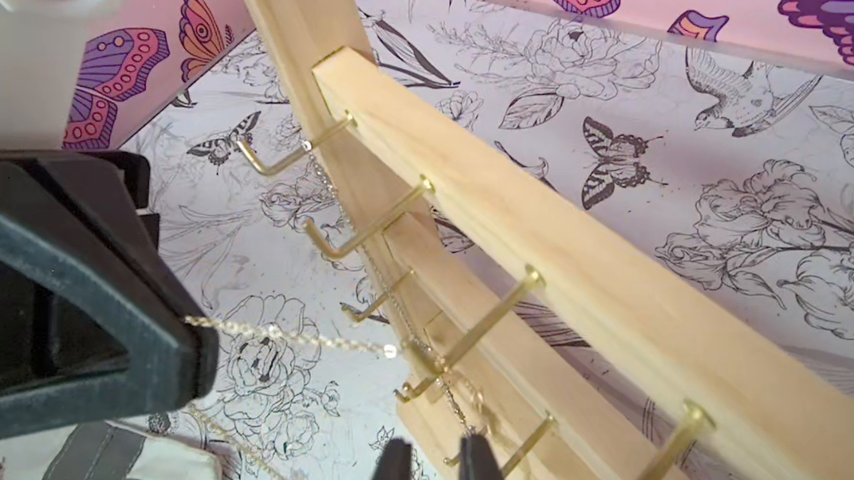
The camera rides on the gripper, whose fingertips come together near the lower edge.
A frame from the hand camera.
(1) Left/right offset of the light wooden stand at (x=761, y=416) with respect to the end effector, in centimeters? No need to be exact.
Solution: It comes to 5 centimeters to the right.
